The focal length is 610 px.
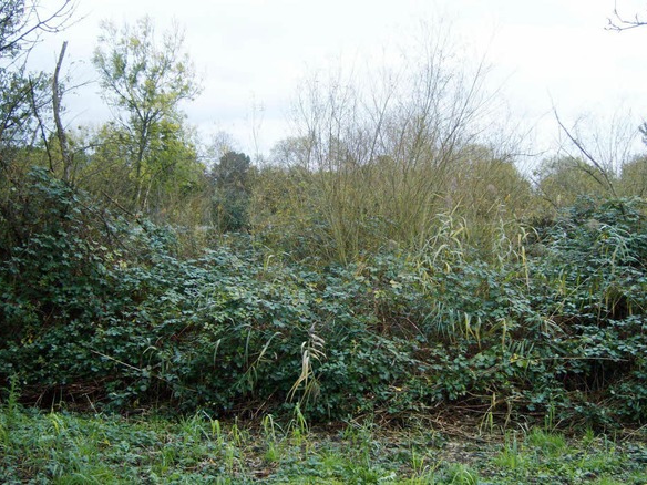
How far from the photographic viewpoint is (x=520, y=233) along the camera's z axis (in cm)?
757

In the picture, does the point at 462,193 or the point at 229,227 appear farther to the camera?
the point at 229,227

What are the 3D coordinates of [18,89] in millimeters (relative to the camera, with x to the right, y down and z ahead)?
(-3060, -1539, 6082)

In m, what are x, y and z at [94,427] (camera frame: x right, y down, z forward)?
(-1.52, 1.24, 4.05)

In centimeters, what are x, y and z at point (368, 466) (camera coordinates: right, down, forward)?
(26, 129, 348)

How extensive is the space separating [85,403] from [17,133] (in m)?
2.93

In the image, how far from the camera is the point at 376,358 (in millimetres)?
4896

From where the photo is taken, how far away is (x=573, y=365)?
16.6ft

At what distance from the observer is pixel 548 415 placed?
4.59 metres

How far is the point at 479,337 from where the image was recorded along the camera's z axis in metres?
5.30

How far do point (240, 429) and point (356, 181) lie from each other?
14.3 ft

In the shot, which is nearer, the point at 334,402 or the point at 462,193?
the point at 334,402

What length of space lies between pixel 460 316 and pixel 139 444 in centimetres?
290

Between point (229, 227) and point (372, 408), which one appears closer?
point (372, 408)

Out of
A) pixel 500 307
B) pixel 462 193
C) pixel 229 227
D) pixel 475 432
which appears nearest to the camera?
pixel 475 432

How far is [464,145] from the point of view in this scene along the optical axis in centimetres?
831

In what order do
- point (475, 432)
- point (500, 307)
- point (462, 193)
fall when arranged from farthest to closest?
point (462, 193) → point (500, 307) → point (475, 432)

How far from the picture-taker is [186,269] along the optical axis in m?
6.25

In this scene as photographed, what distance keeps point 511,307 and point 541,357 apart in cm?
50

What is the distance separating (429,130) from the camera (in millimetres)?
8029

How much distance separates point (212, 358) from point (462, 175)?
15.9 feet

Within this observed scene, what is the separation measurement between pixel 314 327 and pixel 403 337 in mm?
930

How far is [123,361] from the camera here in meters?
5.22
